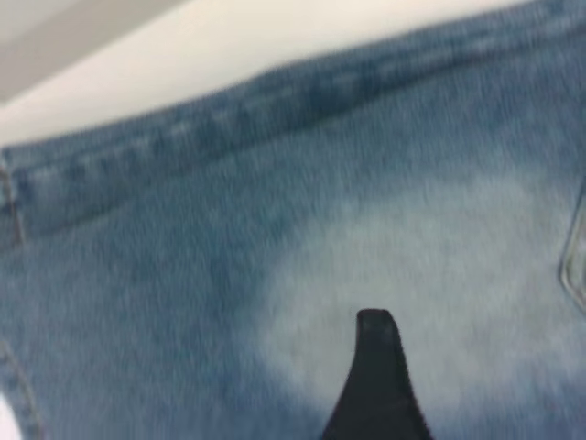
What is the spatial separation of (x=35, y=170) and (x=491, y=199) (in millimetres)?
192

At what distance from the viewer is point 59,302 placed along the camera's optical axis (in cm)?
24.4

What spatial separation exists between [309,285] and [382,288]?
0.031 meters

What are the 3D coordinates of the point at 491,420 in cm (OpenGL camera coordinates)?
(8.1, -8.2, -24.0)

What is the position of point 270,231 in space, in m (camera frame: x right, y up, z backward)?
(-0.012, -0.002, -0.237)

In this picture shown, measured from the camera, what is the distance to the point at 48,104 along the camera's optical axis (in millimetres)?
247

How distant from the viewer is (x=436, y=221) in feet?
0.766

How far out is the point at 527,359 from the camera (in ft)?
0.778

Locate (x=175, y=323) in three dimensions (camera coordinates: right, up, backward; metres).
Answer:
(-0.053, -0.042, -0.243)

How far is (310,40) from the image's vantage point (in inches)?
9.28

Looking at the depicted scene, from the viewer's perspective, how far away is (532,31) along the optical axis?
0.227 m

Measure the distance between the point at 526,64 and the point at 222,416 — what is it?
0.641 feet

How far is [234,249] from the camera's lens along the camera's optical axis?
0.238 meters

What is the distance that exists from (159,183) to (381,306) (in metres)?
0.108

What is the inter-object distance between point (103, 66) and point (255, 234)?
0.321ft

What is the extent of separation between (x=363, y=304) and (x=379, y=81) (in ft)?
0.309

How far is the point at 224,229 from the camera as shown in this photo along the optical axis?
23.8 cm

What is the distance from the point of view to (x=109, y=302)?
243 mm
